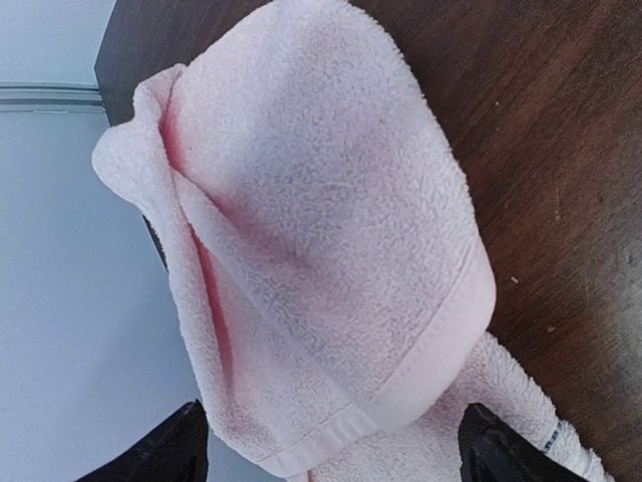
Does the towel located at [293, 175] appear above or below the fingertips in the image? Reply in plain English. The towel located at [293, 175] appears above the fingertips in the image.
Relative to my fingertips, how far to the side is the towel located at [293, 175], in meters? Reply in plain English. Lining my fingers up with the towel located at [293, 175] takes a sideways move of 0.015 meters to the left.
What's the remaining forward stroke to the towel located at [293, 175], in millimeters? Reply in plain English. The forward distance from the fingertips along the gripper's axis to the towel located at [293, 175] is 55 millimeters.
